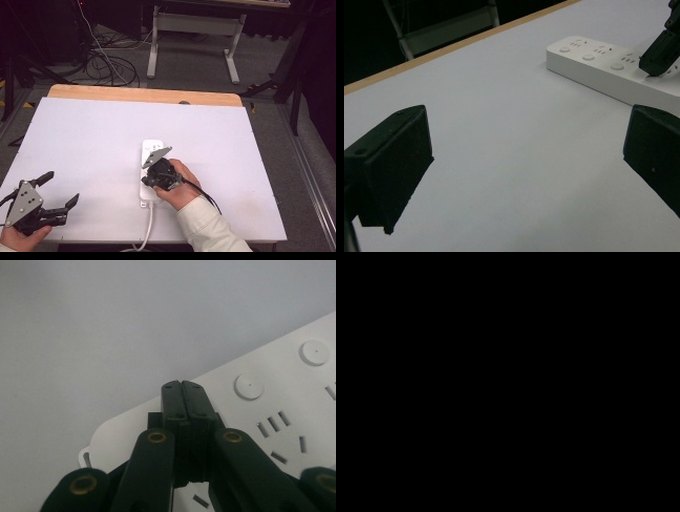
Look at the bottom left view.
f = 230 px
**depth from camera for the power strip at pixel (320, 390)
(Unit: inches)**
About 4.7 in.

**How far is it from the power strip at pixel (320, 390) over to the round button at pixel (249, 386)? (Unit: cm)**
Around 3.6 cm.

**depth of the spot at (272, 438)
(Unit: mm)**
Approximately 110 mm.

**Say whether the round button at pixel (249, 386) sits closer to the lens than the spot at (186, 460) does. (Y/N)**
N.

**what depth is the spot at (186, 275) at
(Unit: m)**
About 0.182 m from the camera.

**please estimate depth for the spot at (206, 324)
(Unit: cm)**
Roughly 16.7 cm.

